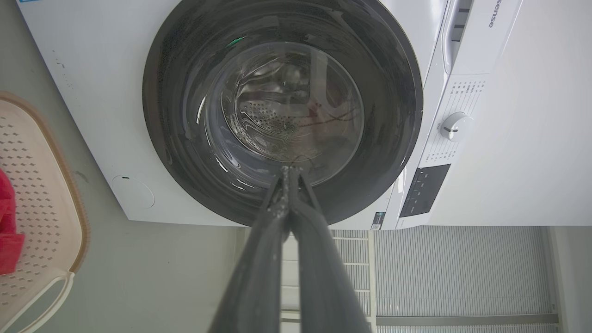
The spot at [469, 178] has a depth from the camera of 0.646 m.
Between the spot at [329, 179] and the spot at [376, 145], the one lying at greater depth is the spot at [329, 179].
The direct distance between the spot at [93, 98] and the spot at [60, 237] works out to 0.274 m.
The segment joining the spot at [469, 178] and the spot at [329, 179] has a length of 0.459 m.
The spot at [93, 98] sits 0.454 m from the camera.
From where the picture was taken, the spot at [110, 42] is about 0.394 m away.
